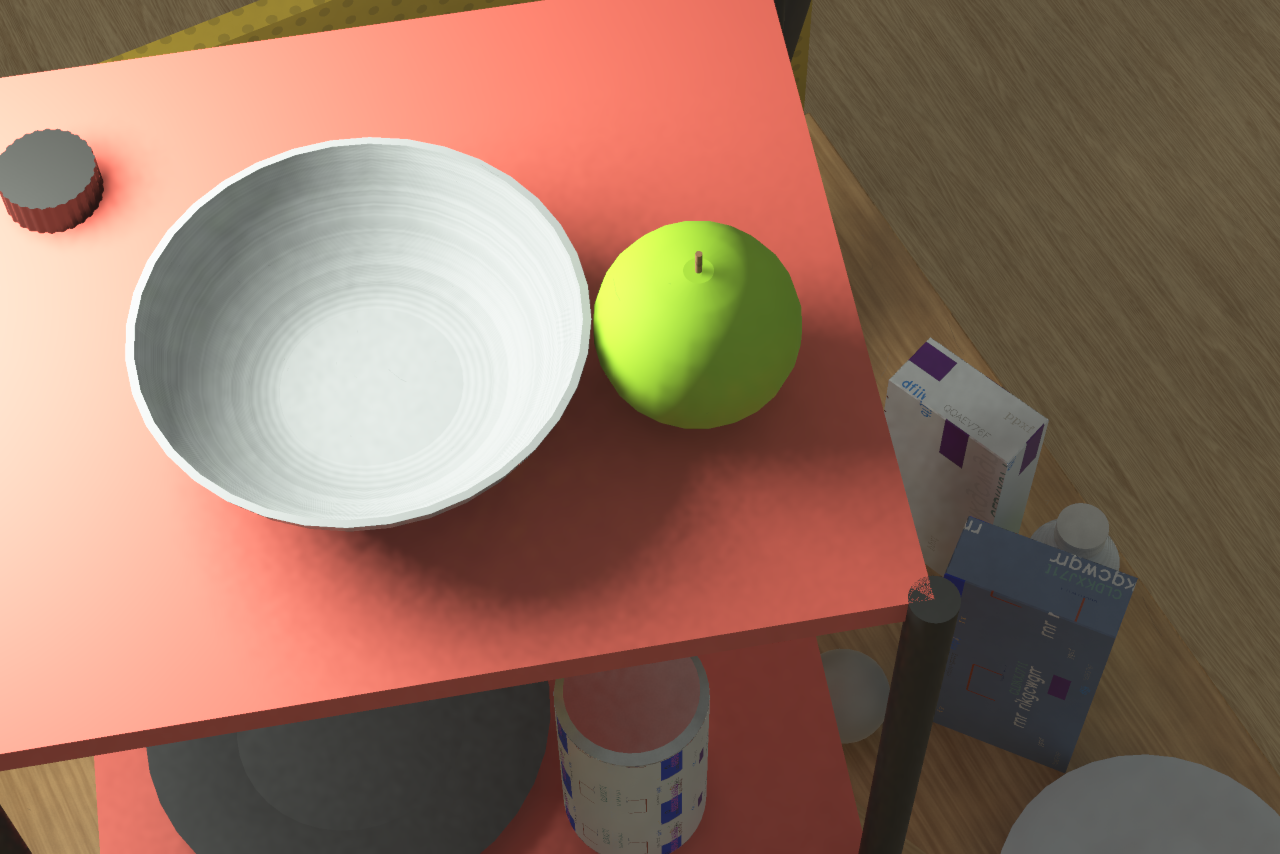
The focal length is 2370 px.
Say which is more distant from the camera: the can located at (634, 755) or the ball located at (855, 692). the ball
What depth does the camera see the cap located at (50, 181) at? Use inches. About 36.0 inches.
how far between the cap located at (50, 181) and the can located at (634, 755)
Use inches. I'd say 13.0 inches.
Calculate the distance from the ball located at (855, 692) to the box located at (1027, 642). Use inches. Just about 5.1 inches.
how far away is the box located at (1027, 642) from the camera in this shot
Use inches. 51.7 inches, roughly.
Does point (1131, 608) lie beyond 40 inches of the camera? yes
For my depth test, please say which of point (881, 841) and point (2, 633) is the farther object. Probably point (881, 841).
